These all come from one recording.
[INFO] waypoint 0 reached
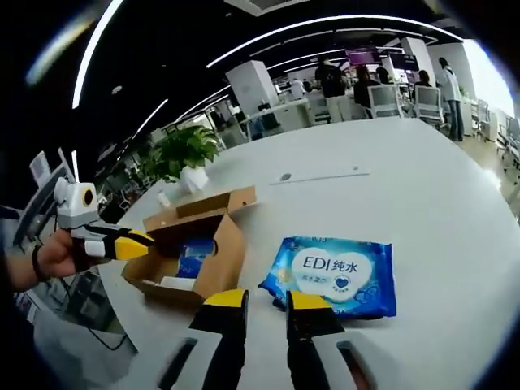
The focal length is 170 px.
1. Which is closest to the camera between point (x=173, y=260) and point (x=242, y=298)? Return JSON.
{"value": "point (x=242, y=298)"}
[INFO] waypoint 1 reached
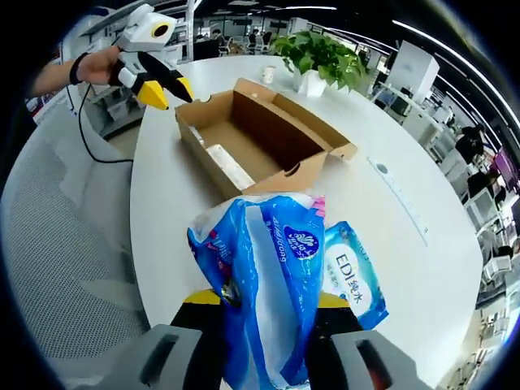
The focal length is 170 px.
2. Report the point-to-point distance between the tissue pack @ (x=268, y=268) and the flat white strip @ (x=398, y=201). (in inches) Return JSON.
{"value_in": 16.7}
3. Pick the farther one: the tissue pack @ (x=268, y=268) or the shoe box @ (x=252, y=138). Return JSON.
{"value": "shoe box"}
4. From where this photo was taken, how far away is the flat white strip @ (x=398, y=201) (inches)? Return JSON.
{"value_in": 13.3}
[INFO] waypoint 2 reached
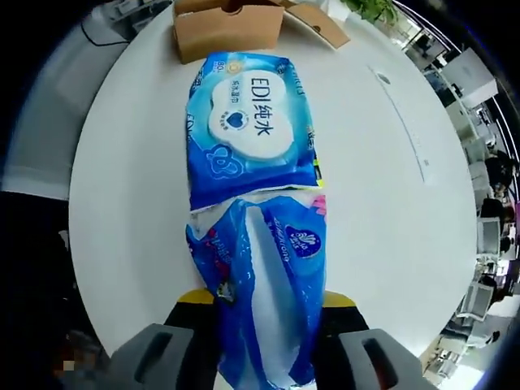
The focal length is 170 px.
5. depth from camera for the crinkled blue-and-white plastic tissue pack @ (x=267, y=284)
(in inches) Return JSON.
{"value_in": 3.3}
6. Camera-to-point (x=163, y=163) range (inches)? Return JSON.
{"value_in": 5.7}
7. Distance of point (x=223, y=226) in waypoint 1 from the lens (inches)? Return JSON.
{"value_in": 3.6}
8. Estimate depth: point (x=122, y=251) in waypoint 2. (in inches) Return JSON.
{"value_in": 5.0}
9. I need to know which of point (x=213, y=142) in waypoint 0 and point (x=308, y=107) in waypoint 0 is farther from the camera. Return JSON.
{"value": "point (x=308, y=107) in waypoint 0"}
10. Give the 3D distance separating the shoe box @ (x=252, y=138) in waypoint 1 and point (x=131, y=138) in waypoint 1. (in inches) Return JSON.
{"value_in": 77.3}
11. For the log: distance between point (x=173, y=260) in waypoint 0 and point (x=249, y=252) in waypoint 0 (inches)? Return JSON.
{"value_in": 8.9}
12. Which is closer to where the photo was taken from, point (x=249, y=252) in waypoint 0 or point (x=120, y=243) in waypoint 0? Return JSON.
{"value": "point (x=120, y=243) in waypoint 0"}
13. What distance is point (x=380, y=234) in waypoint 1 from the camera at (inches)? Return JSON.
{"value_in": 11.1}
